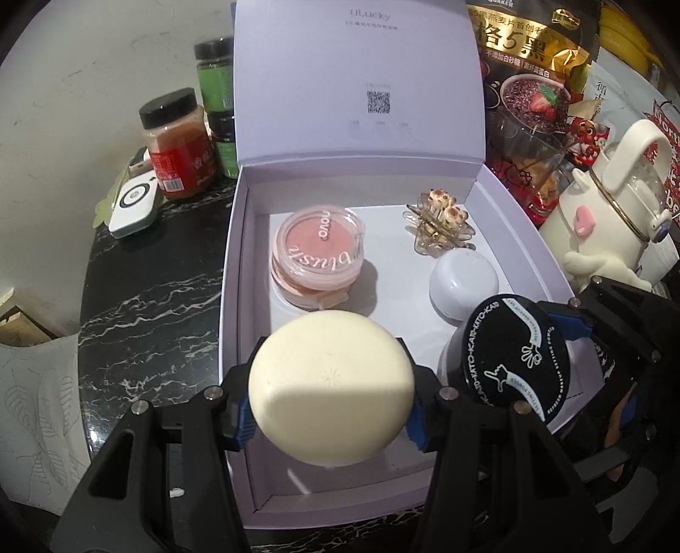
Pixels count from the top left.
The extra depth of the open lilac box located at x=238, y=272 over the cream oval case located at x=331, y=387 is 3.0 inches.
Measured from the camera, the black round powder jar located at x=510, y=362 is 3.4 inches away.
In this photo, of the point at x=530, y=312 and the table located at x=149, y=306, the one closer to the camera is the point at x=530, y=312.
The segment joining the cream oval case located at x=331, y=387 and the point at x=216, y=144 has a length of 10.0 inches.
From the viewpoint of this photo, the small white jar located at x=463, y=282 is 6.0 inches away.
